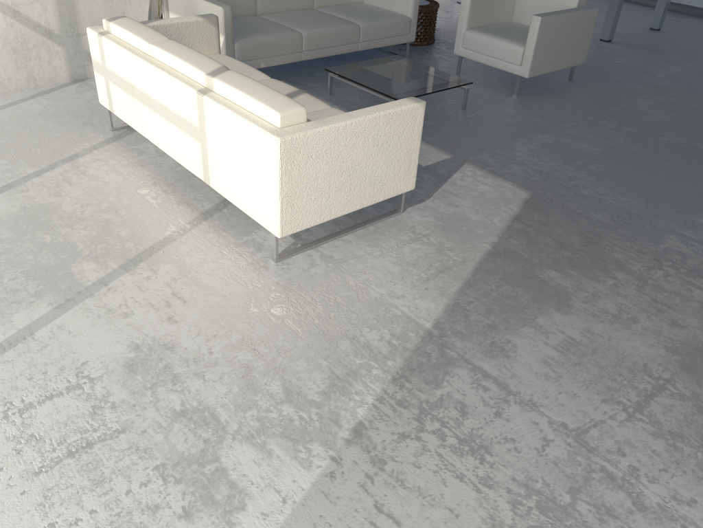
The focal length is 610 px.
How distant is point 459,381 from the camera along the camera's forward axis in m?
2.10

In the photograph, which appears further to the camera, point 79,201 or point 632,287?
point 79,201

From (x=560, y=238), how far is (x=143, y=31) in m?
2.35

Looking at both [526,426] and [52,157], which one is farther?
[52,157]

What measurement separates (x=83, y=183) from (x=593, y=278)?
8.29ft

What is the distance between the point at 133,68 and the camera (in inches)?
121

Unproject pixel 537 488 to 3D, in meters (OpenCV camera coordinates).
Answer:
(0.54, 0.65, 1.76)

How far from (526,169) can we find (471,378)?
1857mm

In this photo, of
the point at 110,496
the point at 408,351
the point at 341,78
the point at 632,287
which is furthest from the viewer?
the point at 341,78

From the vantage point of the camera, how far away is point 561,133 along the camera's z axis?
411 cm

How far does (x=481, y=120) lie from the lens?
4218 mm

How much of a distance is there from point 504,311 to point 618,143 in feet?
7.17

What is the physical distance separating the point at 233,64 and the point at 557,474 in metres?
2.94

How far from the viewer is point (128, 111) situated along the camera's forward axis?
3331 millimetres

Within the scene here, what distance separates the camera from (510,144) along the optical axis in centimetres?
390

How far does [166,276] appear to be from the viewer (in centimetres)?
250

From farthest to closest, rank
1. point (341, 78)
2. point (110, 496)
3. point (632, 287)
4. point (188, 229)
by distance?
1. point (341, 78)
2. point (188, 229)
3. point (632, 287)
4. point (110, 496)

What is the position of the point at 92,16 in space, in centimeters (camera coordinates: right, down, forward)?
(-182, -174, 428)

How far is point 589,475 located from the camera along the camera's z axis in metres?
1.81

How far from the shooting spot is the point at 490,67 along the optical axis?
5325 millimetres

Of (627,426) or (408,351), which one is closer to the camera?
(627,426)

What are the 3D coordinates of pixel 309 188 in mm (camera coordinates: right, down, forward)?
(-169, -309, 2481)

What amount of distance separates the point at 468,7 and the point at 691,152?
200 centimetres
